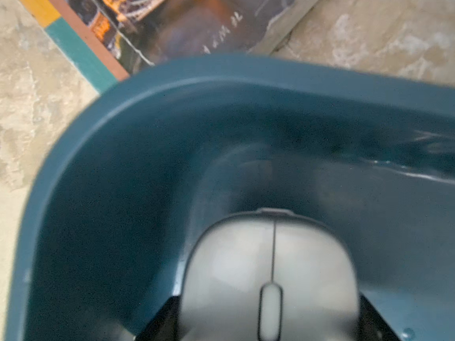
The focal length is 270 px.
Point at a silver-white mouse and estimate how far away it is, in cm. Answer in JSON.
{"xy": [268, 334], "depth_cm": 7.4}
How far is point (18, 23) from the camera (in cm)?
13.4
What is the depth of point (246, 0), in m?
0.105
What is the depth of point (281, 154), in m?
0.118
